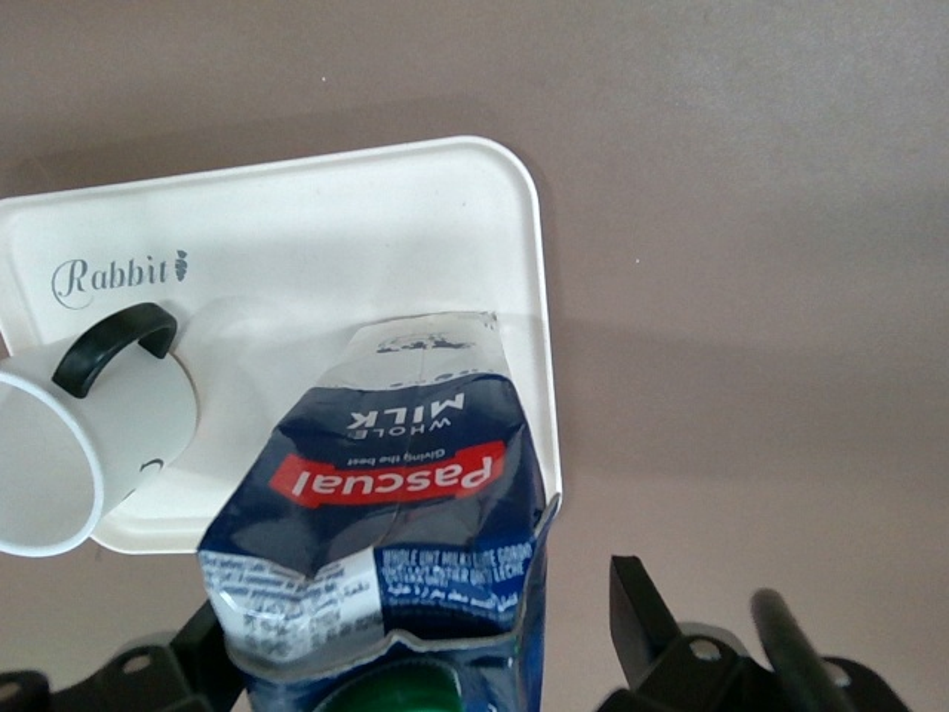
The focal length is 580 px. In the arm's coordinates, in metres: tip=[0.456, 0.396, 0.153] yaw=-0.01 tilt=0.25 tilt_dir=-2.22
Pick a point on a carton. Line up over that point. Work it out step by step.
Carton: at (393, 521)
Going straight down, the gripper lands at: (496, 382)
Offset right in the picture: about 0.001 m
Offset up in the picture: about 0.042 m (as if seen from straight overhead; perspective puts the point's pixel below the landing spot)
Picture right, in the arm's axes = (cos(yaw), sin(yaw)) = (cos(-0.01), sin(-0.01)) = (1.000, -0.010)
Picture up, in the arm's axes = (-sin(yaw), cos(yaw)) = (0.010, 1.000)
Move = offset right * picture right + offset up * picture up = 0.001 * (1.000, -0.010) + 0.042 * (0.010, 1.000) = (0.001, 0.042) m
Target = tip + move = (0.456, 0.396) + (0.001, 0.042) = (0.457, 0.438) m
Length of the move = sqrt(0.001^2 + 0.042^2) = 0.042 m
Lined up to begin with (within 0.02 m)? 0.042 >= 0.02, so no
